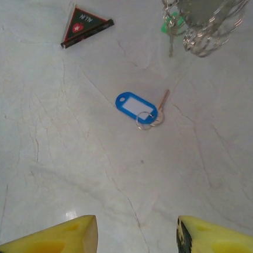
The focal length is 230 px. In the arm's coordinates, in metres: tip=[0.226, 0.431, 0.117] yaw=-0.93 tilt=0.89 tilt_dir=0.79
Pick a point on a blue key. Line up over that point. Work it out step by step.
Blue key: at (136, 107)
Spot straight below the gripper: (159, 235)
Offset right in the picture ≈ -0.017 m
Offset up in the picture ≈ 0.118 m
Picture right, in the arm's axes = (cos(yaw), sin(yaw)) = (cos(-0.93), sin(-0.93)) = (0.598, -0.802)
Picture up, in the arm's axes = (-sin(yaw), cos(yaw)) = (0.802, 0.598)
Move = offset right · picture right + offset up · picture up = -0.017 · (0.598, -0.802) + 0.118 · (0.802, 0.598) = (0.084, 0.084) m
Goal = tip + move = (0.226, 0.431) + (0.084, 0.084) = (0.310, 0.515) m
Distance to move = √(0.084² + 0.084²) = 0.119 m
Lined up before moving (within 0.02 m)? 0.119 ≥ 0.02, so no
